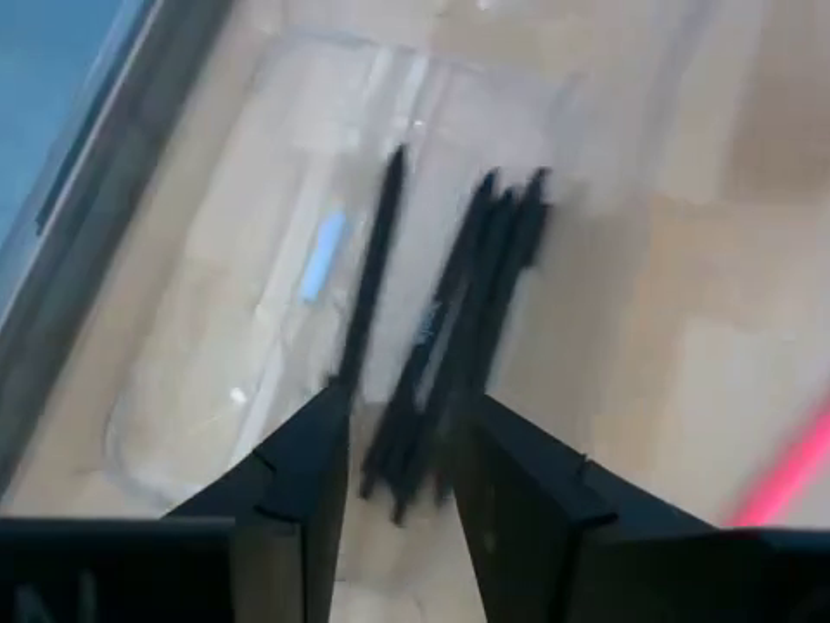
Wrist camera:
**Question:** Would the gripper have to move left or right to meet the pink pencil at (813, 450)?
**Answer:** Right.

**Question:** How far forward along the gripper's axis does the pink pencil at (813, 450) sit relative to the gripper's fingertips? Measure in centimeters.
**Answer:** 8.9 centimeters.

